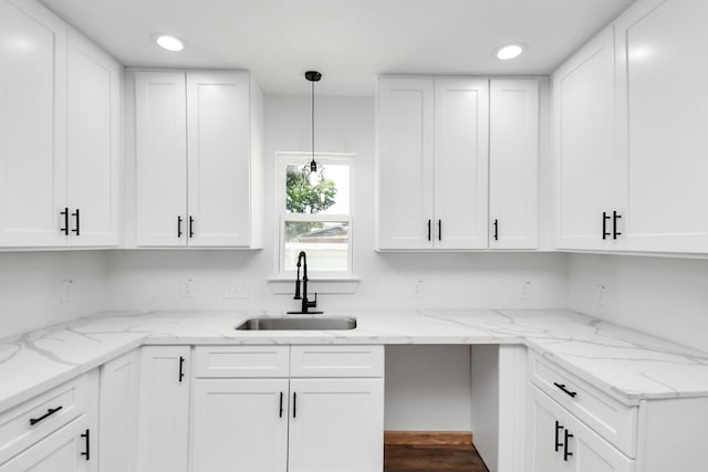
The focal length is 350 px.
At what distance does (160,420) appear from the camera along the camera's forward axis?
69.9 inches

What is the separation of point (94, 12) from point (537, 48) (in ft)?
7.19

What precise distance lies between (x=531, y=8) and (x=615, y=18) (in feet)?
1.42

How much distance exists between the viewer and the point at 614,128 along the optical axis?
5.33 feet

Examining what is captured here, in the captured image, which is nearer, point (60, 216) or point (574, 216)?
point (60, 216)

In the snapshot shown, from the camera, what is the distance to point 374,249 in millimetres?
2508

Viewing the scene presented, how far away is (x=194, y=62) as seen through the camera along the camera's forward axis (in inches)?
81.0

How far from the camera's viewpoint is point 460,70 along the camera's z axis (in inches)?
84.0

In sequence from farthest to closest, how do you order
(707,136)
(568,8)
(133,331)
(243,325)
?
(243,325), (133,331), (568,8), (707,136)

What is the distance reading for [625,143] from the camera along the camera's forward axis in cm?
156

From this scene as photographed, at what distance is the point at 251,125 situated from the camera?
2.19 meters

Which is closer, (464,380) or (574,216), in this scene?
(574,216)

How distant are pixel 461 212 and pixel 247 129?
1.40 m

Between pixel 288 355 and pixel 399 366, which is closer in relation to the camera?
pixel 288 355

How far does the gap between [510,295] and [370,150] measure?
4.70ft

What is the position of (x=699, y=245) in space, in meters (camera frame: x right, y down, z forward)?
(1.19, 0.03, 1.22)

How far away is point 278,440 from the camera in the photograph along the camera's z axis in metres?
1.79

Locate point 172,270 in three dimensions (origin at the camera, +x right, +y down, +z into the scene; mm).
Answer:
(-1256, 237, 2439)

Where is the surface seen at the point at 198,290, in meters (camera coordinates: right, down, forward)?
(-1.07, 0.37, 2.44)

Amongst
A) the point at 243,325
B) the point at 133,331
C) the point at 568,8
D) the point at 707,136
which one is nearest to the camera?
the point at 707,136

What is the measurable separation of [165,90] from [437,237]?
6.11ft

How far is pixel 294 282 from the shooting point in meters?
2.47

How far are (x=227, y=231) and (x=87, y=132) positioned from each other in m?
0.85
